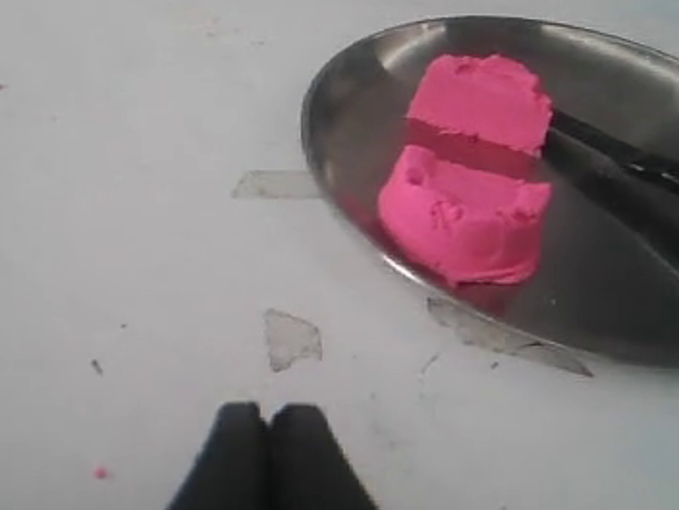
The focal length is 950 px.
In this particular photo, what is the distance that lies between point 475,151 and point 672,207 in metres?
0.093

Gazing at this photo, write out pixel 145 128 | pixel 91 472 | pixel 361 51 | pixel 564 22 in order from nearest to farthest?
1. pixel 91 472
2. pixel 145 128
3. pixel 361 51
4. pixel 564 22

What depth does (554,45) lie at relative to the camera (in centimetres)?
54.8

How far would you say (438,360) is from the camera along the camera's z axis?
36.0 cm

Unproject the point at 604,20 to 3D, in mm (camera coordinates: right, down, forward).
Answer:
(165, -147, 611)

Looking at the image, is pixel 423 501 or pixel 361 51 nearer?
pixel 423 501

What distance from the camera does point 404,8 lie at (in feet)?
1.901

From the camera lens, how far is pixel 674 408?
1.189 feet

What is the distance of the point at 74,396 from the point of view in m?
0.313

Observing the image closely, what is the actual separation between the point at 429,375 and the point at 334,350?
3.5cm

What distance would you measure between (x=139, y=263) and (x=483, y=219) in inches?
5.35

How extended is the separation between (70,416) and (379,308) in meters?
0.127

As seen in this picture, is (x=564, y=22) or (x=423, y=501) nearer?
(x=423, y=501)

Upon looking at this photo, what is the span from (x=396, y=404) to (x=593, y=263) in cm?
12.7

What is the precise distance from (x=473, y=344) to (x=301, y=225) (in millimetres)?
89

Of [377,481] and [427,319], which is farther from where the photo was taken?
[427,319]

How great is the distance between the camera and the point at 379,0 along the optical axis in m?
0.581

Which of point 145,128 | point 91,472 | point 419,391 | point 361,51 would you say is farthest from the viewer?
point 361,51

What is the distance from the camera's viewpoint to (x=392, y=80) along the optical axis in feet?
1.661

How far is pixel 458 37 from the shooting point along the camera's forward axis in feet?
1.761

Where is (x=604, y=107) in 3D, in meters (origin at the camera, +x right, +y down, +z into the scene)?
(0.141, -0.079, 0.522)

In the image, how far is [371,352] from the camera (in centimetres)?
35.5

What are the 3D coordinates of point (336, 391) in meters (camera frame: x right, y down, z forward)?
(-0.001, 0.048, 0.337)
